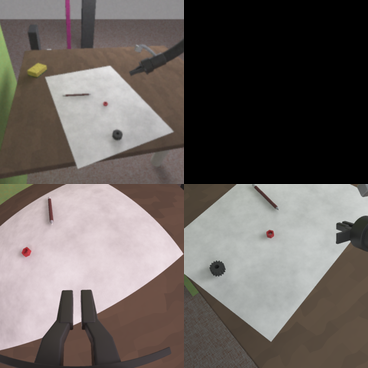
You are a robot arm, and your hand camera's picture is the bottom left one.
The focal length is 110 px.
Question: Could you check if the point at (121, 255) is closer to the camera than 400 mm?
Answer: yes

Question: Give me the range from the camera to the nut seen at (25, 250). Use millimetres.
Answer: 224

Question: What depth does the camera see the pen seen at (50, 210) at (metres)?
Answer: 0.247

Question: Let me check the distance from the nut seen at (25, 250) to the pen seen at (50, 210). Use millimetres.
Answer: 125

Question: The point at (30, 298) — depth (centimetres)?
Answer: 19.5

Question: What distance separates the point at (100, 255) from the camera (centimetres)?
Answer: 20.6

